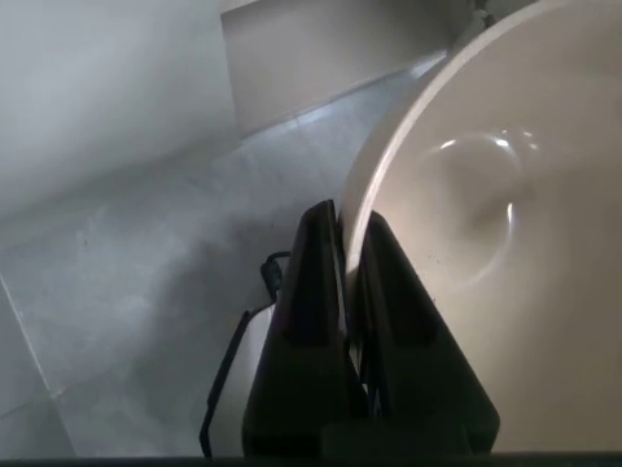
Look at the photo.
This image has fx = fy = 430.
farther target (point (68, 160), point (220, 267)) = point (220, 267)
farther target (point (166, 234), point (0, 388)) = point (166, 234)
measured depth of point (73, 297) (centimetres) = 66.9
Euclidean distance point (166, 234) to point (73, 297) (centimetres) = 17.6
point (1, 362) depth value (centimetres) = 58.2
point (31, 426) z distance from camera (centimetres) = 59.1
